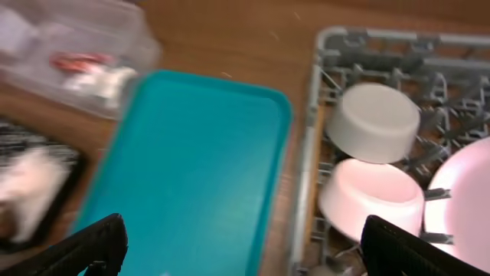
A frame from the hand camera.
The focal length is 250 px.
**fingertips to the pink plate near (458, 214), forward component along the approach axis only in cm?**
roughly 17.1 centimetres

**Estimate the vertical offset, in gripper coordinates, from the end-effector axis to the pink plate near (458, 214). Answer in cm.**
down 14.5 centimetres

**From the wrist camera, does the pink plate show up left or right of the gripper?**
right

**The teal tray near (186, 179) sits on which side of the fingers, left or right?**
left

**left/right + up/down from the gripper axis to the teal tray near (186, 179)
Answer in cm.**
left 9.7 centimetres, then down 16.9 centimetres

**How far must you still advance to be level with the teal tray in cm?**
roughly 27.9 centimetres

